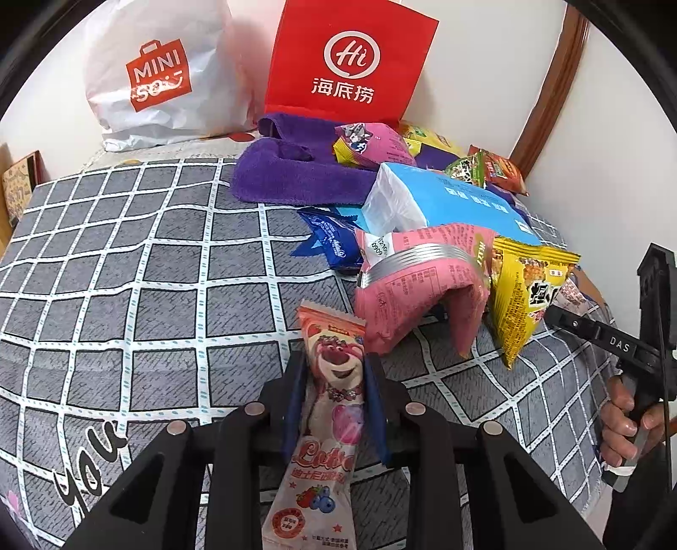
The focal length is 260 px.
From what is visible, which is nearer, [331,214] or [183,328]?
[183,328]

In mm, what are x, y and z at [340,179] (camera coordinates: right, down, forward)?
(5, -94, 200)

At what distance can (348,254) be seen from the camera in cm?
15.5

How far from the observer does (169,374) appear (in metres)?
0.102

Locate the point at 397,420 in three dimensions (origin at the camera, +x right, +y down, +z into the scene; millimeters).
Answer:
(19, 39, 72)

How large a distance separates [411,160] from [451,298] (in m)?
0.170

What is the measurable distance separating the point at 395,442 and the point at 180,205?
21.4cm

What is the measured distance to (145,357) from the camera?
102mm

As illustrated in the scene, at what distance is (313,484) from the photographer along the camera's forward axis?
71 millimetres

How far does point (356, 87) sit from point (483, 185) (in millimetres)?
239

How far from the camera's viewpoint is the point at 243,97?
0.286m

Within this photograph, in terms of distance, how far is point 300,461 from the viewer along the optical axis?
0.251 ft

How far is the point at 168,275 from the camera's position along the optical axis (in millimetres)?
136

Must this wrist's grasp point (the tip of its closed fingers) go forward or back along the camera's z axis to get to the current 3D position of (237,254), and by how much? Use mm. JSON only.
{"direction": "forward", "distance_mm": 31}

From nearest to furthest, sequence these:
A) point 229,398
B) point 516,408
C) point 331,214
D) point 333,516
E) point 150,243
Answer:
point 333,516, point 229,398, point 516,408, point 150,243, point 331,214

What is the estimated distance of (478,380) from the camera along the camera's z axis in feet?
0.452

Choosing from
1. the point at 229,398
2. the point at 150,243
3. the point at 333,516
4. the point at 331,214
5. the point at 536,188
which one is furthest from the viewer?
the point at 536,188

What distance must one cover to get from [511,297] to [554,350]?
12.0cm

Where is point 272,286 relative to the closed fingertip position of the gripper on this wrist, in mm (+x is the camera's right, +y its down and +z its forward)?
(-36, -39, 20)

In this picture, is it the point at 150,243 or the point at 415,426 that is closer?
the point at 415,426

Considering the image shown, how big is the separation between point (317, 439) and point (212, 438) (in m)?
0.037

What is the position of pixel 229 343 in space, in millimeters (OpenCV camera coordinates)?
(-52, 25, 121)

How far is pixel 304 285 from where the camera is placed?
0.516 ft

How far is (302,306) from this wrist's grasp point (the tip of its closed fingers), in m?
0.033

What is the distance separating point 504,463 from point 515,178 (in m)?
0.708

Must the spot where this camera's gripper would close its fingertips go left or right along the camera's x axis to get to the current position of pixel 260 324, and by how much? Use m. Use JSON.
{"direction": "left", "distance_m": 0.039}

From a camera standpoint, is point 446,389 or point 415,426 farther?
point 446,389
